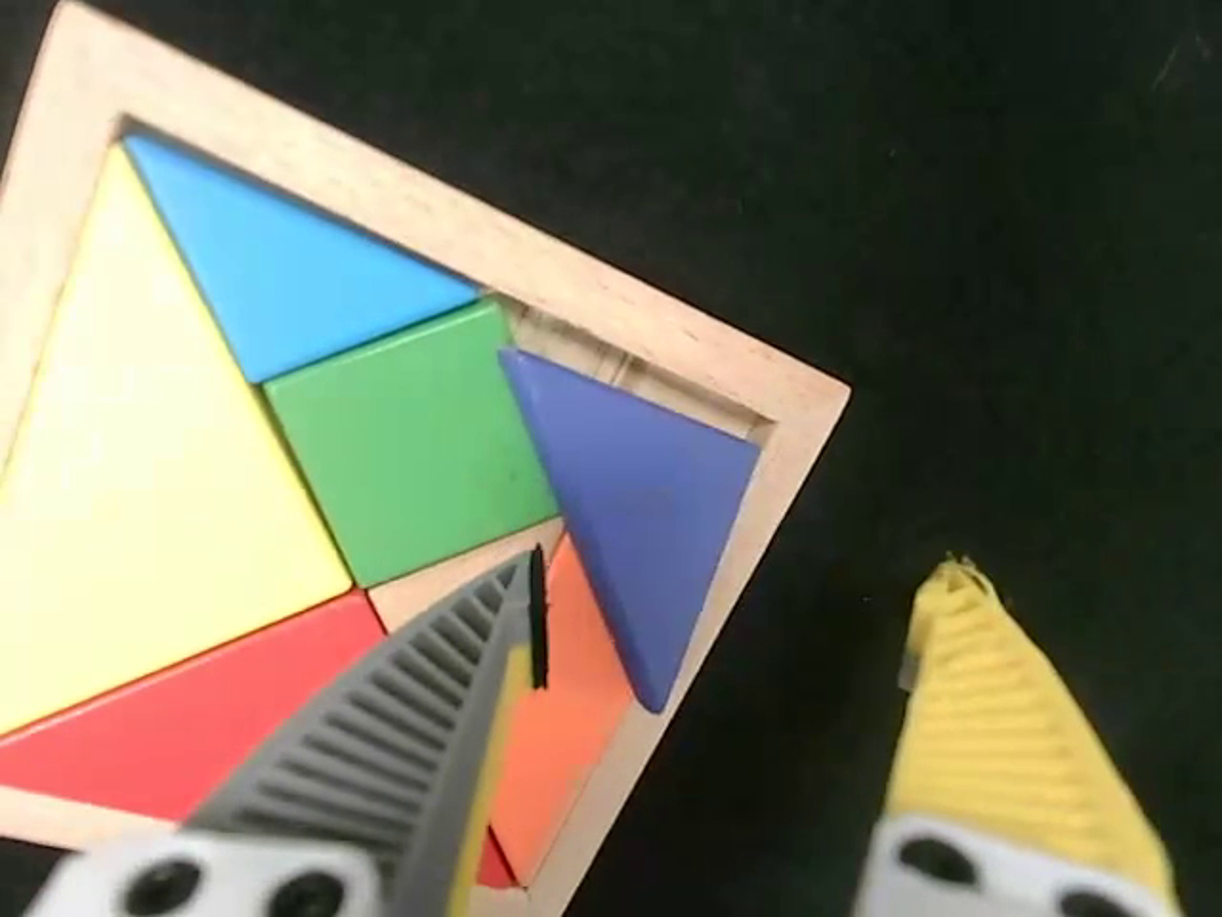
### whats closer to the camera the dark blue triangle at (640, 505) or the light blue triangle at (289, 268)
It looks like the light blue triangle is nearer.

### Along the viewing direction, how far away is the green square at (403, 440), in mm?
Approximately 128 mm.

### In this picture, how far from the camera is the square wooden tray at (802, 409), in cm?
13.8 cm.

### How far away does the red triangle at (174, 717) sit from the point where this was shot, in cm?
Looks like 13.5 cm.

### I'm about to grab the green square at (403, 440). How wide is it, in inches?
roughly 1.3 in

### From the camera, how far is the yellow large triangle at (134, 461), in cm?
It's about 12.2 cm away.

